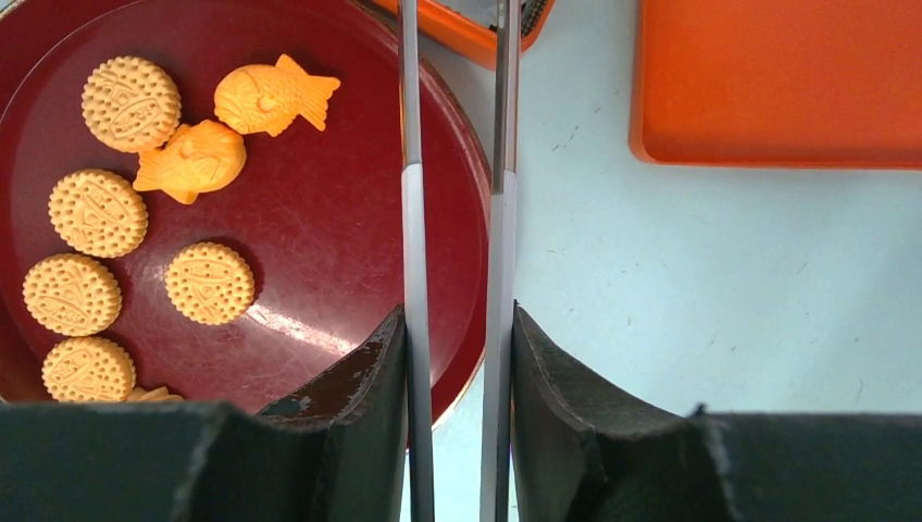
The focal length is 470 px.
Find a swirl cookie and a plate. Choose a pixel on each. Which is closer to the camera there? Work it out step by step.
Swirl cookie: pixel (129, 103), depth ≈ 23.6 cm
Plate: pixel (306, 214), depth ≈ 26.8 cm
Comparison: 23.6 < 26.8
Answer: swirl cookie
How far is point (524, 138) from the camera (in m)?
0.27
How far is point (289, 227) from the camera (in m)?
0.27
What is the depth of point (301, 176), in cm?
26.3
